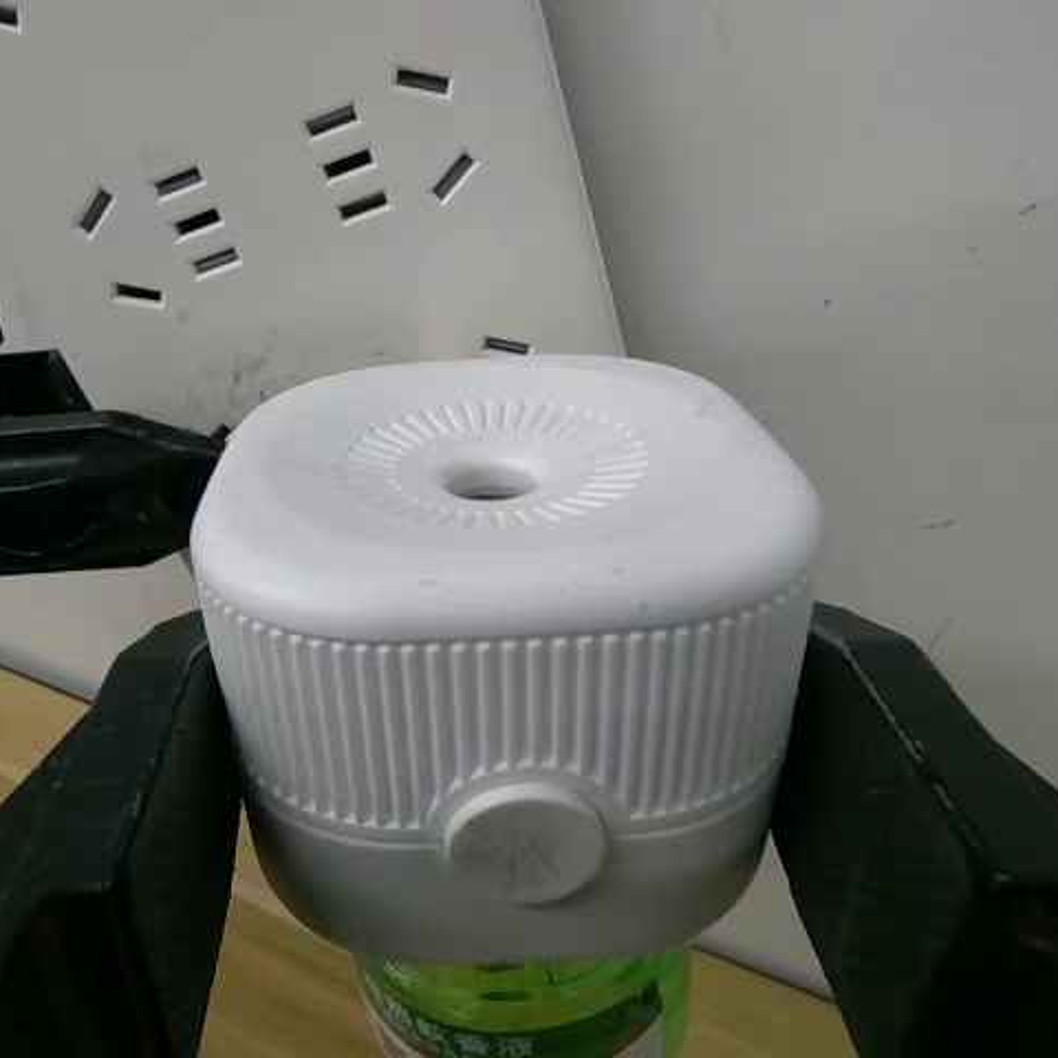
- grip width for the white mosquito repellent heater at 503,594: 4.9 cm
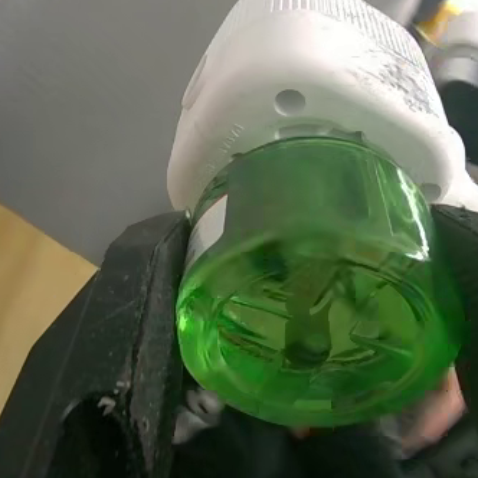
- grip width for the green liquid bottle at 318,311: 3.7 cm
